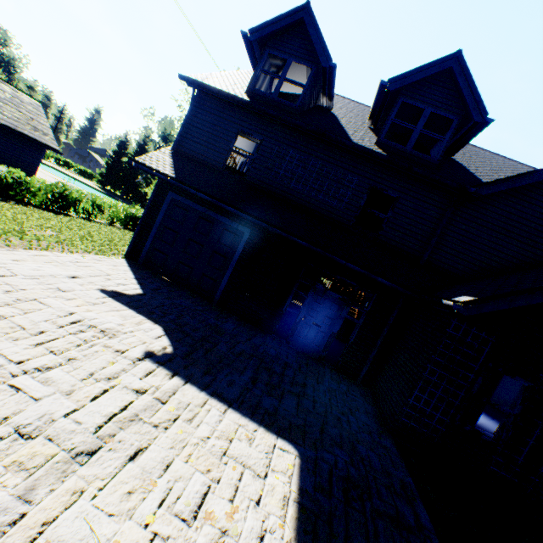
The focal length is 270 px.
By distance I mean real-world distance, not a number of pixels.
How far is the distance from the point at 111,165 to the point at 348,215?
196 feet

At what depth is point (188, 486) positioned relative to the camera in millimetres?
3131

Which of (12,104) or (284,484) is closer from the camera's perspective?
(284,484)

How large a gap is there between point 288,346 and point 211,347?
3.51 metres

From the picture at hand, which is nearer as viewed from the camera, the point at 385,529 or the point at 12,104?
the point at 385,529

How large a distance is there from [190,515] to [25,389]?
98.9 inches

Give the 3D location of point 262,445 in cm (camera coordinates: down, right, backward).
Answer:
(266, -14, -416)

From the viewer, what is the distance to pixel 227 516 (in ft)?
9.89

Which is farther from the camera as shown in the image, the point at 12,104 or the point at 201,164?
the point at 12,104

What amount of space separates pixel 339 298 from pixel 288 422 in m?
4.89

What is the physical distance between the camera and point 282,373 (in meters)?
6.88

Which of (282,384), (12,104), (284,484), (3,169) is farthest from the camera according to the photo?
(12,104)

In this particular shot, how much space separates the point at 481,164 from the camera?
10750 mm

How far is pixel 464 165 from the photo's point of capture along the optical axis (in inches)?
395

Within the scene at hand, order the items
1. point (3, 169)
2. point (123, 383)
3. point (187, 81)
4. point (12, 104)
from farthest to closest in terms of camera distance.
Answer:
1. point (12, 104)
2. point (3, 169)
3. point (187, 81)
4. point (123, 383)

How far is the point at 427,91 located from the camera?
883cm

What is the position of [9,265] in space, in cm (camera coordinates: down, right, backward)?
(-13, -554, -575)

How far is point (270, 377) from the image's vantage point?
6.35 m

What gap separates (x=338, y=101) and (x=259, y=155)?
6.50 meters

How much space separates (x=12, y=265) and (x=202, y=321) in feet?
14.3

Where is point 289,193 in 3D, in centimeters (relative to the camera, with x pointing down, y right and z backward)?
(-271, 63, -938)

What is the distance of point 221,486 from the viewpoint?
10.8 ft

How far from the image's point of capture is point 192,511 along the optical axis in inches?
115
